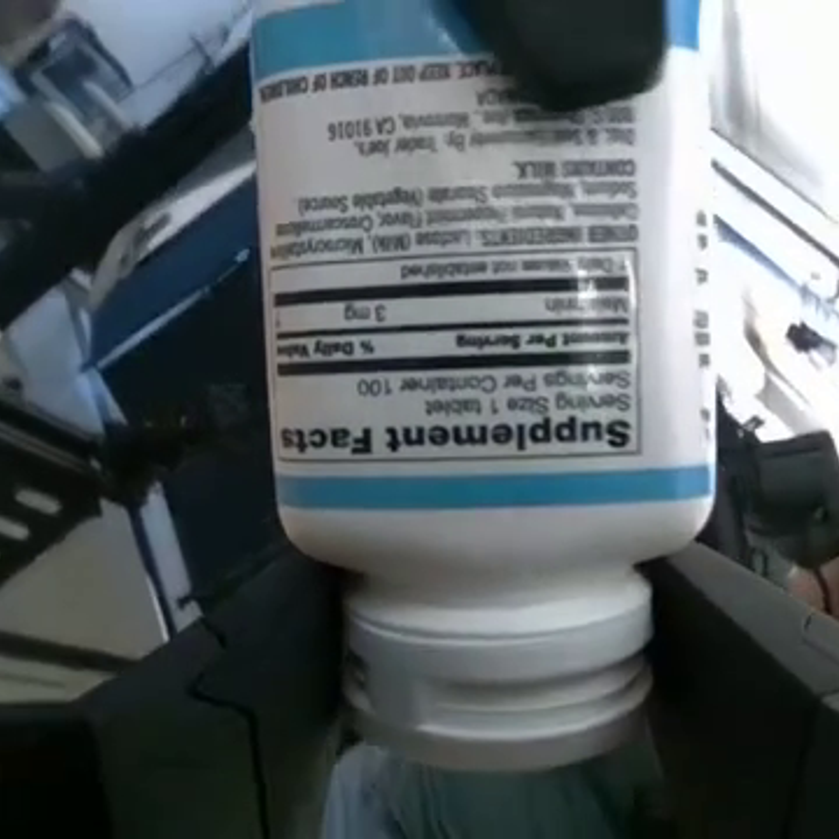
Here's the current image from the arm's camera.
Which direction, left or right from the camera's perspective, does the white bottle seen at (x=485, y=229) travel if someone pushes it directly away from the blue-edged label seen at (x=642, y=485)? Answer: left
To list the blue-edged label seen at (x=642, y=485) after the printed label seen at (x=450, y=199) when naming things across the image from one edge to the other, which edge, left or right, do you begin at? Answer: left
